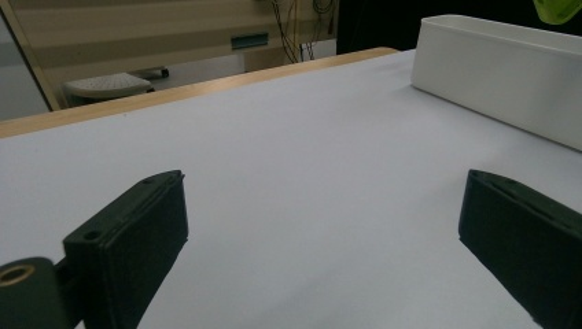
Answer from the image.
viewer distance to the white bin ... 13.8 in
